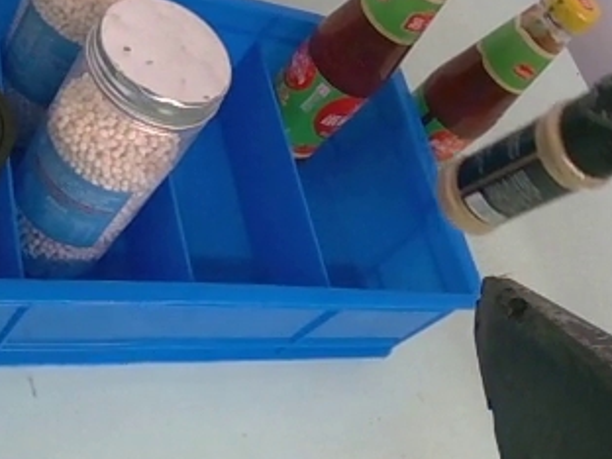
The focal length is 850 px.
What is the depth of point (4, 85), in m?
0.42
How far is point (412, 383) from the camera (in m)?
0.52
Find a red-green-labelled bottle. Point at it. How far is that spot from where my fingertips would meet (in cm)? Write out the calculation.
Where the fingertips would meet: at (229, 302), depth ≈ 14.9 cm
Red-green-labelled bottle: at (473, 89), depth ≈ 51.8 cm
Ahead = object depth - fingertip depth = 51.8 - 14.9 = 36.9 cm
Right of the fingertips ≈ 14.7 cm
Down from the fingertips ≈ -8.7 cm
Total distance = √(ahead² + right² + down²) = √(36.9² + 14.7² + (-8.7)²) = 40.7 cm
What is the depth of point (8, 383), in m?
0.39
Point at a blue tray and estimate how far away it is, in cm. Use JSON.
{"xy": [283, 257], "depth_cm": 47.5}
